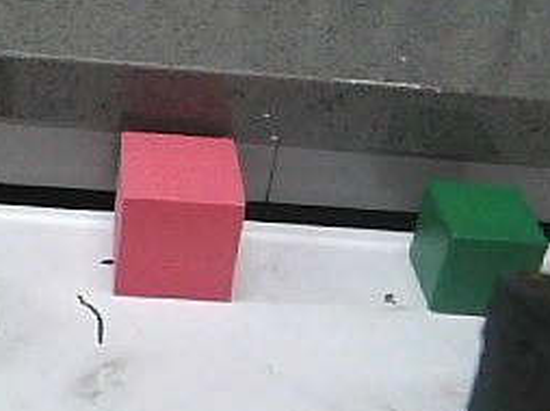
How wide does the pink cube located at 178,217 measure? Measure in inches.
roughly 2.3 in
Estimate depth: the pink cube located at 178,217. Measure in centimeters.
roughly 50.1 cm
